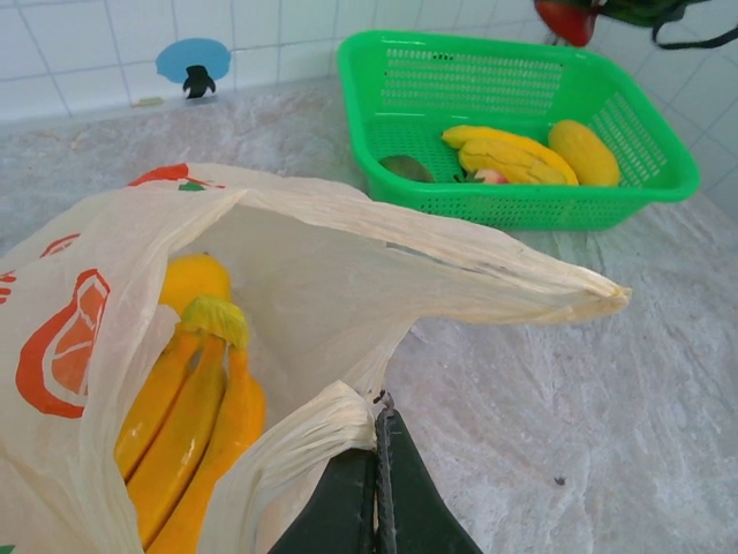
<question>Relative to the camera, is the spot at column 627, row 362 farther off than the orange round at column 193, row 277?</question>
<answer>Yes.</answer>
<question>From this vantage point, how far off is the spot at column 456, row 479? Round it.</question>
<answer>Approximately 0.35 m.</answer>
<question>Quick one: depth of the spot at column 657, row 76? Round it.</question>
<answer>Approximately 0.70 m.</answer>
